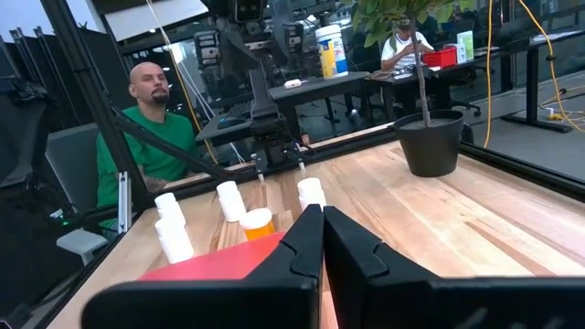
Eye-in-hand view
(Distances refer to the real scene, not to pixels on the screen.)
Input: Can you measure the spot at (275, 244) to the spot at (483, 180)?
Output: 36.9 cm
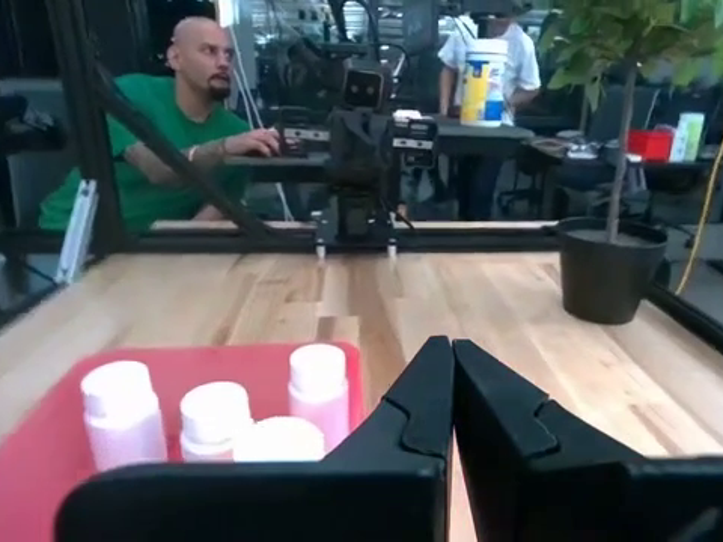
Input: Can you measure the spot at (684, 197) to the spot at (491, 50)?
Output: 311.8 cm
